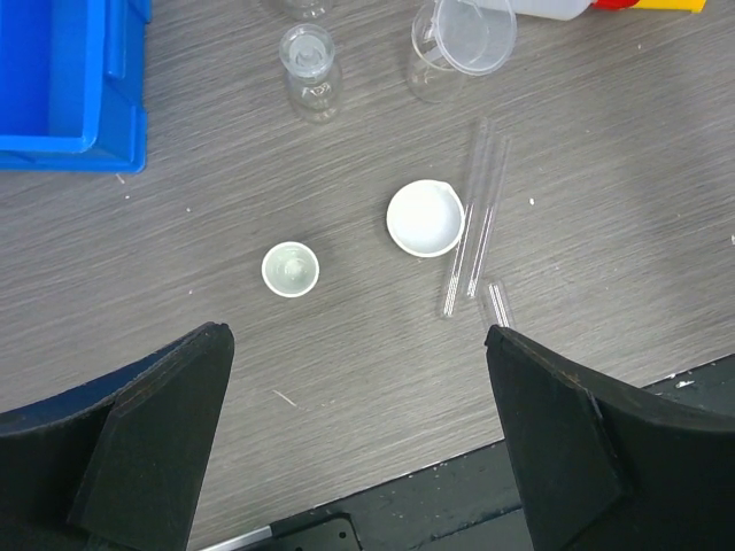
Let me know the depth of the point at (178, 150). 15.7 inches.
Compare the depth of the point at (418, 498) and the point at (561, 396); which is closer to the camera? The point at (561, 396).
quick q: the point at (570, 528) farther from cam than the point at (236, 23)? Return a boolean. False
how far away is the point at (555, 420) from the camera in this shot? 3.8 inches.
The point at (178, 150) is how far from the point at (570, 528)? 16.1 inches.
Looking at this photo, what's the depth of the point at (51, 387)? 15.6 inches.
